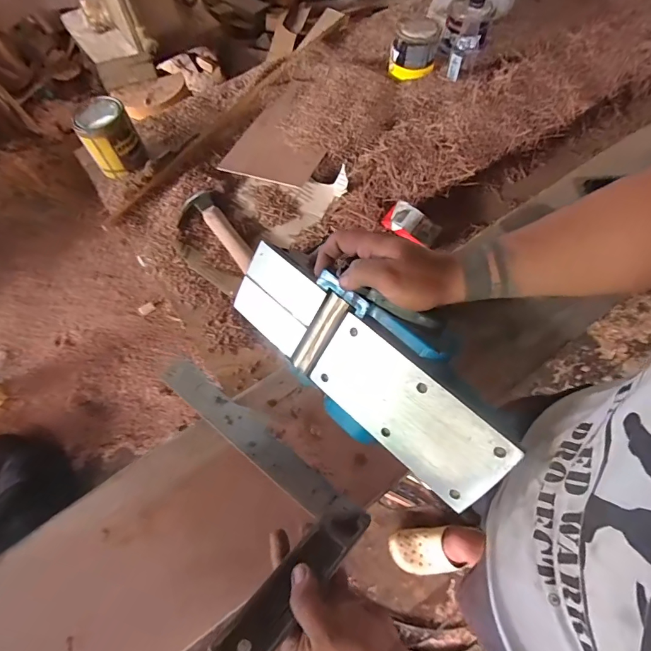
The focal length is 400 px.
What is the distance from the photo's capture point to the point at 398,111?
89.4 centimetres

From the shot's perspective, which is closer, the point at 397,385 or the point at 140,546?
the point at 397,385

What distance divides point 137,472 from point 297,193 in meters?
0.565

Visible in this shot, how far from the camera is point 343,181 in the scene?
0.752 metres

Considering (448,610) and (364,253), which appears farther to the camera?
(448,610)

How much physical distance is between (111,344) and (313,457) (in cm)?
131.9

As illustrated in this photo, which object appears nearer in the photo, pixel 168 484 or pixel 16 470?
pixel 168 484

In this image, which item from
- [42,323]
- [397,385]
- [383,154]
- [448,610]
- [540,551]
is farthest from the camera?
[42,323]

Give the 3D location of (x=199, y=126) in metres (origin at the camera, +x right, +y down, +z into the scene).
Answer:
(-0.296, -0.468, 0.931)

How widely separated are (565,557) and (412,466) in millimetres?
153

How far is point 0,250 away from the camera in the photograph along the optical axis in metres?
1.818

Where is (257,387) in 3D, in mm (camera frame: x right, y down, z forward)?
(-93, 85, 544)

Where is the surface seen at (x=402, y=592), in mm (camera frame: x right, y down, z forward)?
(222, 771, 1145)

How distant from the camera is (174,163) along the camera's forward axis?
0.846 m

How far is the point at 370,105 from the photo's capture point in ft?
2.880

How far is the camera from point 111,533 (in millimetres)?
476

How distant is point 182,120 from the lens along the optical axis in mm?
945

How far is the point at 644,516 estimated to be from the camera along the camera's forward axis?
243 millimetres

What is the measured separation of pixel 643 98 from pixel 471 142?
510 mm

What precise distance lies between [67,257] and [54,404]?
0.701m

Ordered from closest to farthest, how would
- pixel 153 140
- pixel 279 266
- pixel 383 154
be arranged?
pixel 279 266 < pixel 383 154 < pixel 153 140

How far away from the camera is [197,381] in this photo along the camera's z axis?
554mm

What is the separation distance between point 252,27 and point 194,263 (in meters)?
2.100
